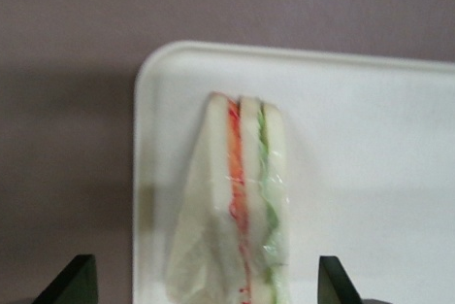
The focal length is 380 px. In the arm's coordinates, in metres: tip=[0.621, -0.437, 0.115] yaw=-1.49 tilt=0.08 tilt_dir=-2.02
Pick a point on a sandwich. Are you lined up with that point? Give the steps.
Sandwich: at (249, 221)
Going straight down, the gripper lands at: (210, 200)
Error right in the picture ≈ 0.024 m
Error up in the picture ≈ -0.012 m
Picture right, in the arm's axes = (cos(yaw), sin(yaw)) = (cos(-1.49), sin(-1.49)) = (0.081, -0.997)
Picture up, in the arm's axes = (-sin(yaw), cos(yaw)) = (0.997, 0.081)
Move = error right × picture right + error up × picture up = 0.024 × (0.081, -0.997) + (-0.012) × (0.997, 0.081) = (-0.010, -0.025) m
Target = tip + move = (0.621, -0.437) + (-0.010, -0.025) = (0.611, -0.462) m
Length of the move = √((-0.010)² + (-0.025)²) = 0.027 m
Lined up (within 0.02 m)? 0.027 ≥ 0.02, so no
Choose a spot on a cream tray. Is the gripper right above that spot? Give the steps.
Cream tray: at (411, 155)
Going straight down, the gripper lands at: (210, 200)
Error right in the picture ≈ 0.148 m
Error up in the picture ≈ 0.016 m
Picture right, in the arm's axes = (cos(yaw), sin(yaw)) = (cos(-1.49), sin(-1.49)) = (0.081, -0.997)
Picture up, in the arm's axes = (-sin(yaw), cos(yaw)) = (0.997, 0.081)
Move = error right × picture right + error up × picture up = 0.148 × (0.081, -0.997) + 0.016 × (0.997, 0.081) = (0.028, -0.146) m
Target = tip + move = (0.621, -0.437) + (0.028, -0.146) = (0.649, -0.583) m
Length of the move = √(0.028² + (-0.146)²) = 0.149 m
Lined up (within 0.02 m)? 0.149 ≥ 0.02, so no
